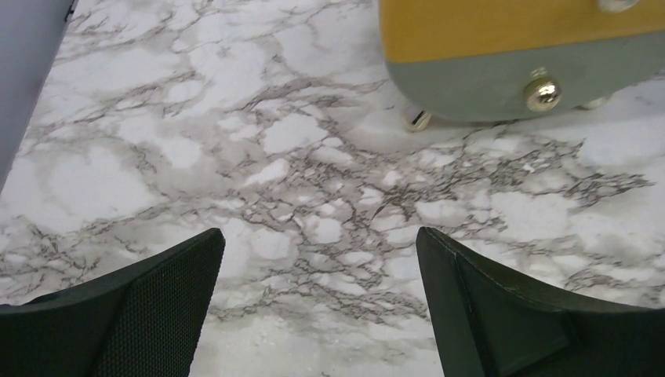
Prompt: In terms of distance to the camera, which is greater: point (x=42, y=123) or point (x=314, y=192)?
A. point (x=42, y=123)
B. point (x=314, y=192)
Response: A

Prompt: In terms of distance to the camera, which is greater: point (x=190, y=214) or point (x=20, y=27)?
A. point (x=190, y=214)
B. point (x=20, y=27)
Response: B

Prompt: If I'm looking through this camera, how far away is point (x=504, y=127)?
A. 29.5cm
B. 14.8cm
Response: A

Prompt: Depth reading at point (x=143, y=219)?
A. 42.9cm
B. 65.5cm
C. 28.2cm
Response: C

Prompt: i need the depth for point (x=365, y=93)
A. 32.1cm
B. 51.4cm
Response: A

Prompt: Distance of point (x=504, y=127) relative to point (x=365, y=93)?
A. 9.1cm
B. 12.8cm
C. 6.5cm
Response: B

